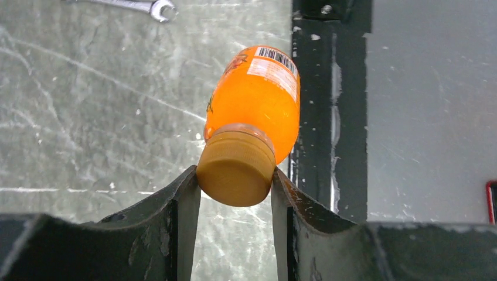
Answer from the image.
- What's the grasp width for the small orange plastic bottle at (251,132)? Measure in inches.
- 2.2 inches
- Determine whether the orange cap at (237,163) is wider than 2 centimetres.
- Yep
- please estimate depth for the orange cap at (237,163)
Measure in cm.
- 11.9 centimetres
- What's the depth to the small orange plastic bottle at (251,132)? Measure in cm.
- 13.0 centimetres
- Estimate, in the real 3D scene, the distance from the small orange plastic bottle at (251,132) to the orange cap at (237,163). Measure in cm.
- 2.0 centimetres
